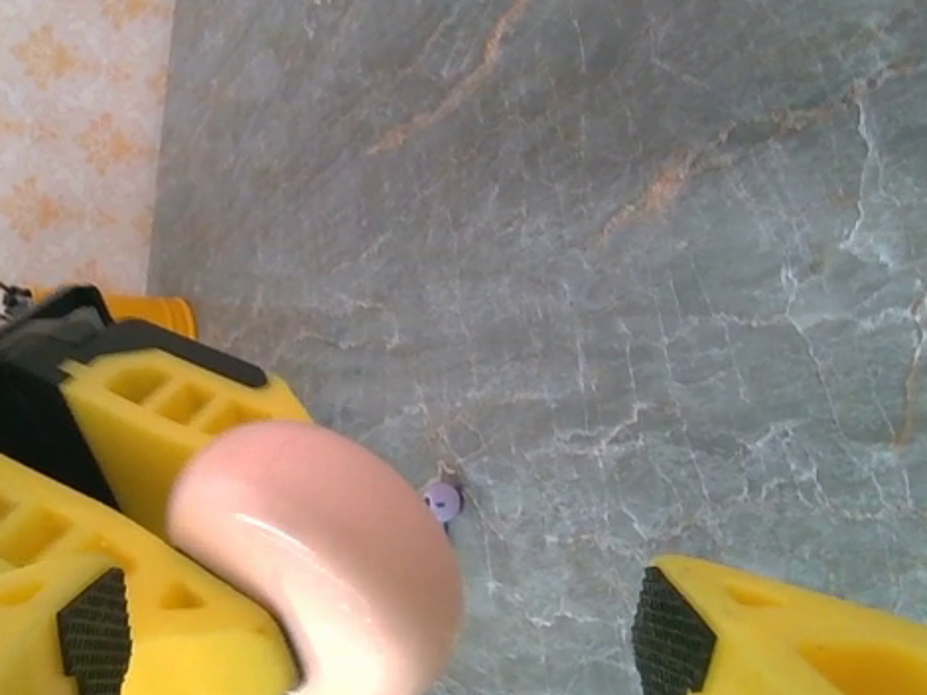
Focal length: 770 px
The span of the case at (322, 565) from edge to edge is 27 millimetres.
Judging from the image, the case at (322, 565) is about 46 millimetres long.
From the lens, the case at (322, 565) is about 102 millimetres away.
